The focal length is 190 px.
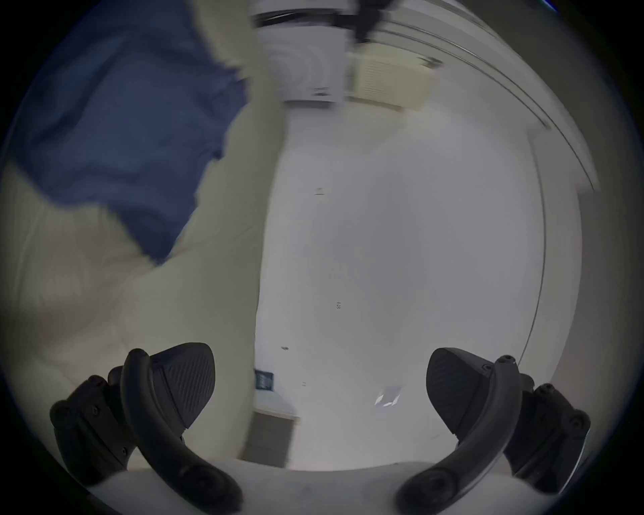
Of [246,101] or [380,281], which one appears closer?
[246,101]

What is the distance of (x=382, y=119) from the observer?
3.441ft

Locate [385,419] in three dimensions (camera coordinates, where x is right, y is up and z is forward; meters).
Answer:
(0.509, -1.298, 1.109)

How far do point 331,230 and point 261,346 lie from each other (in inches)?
33.04

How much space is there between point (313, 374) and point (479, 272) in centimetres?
137.4

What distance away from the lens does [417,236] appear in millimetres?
1072

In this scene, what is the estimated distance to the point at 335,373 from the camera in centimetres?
109.7

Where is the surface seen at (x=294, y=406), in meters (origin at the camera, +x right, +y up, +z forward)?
(-0.200, -1.077, 1.103)

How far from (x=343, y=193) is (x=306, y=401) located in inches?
55.89

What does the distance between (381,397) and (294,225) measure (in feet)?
4.401

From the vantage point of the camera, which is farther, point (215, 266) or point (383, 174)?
point (383, 174)

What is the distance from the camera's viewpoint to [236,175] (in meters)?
0.541

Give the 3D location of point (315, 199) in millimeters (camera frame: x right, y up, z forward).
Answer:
(-40, 336, 1063)

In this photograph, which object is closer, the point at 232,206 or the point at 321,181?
the point at 232,206

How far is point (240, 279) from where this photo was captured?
0.740m

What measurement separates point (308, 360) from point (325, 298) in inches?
16.88

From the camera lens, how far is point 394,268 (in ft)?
3.536

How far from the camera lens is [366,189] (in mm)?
1064

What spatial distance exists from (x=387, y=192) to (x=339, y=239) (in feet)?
1.348

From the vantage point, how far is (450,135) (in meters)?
1.048

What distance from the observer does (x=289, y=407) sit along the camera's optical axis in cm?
110.3
